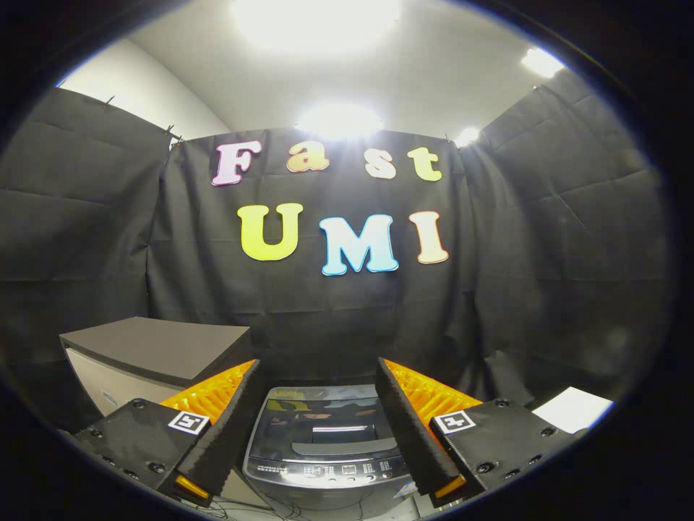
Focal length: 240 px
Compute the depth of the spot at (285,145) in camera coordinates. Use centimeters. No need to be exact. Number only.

118

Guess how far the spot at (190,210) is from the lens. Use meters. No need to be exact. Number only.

0.99

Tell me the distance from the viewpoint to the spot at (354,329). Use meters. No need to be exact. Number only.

1.04

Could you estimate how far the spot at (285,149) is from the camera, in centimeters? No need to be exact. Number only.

118

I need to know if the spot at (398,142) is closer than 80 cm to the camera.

no

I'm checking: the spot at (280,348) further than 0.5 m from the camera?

yes

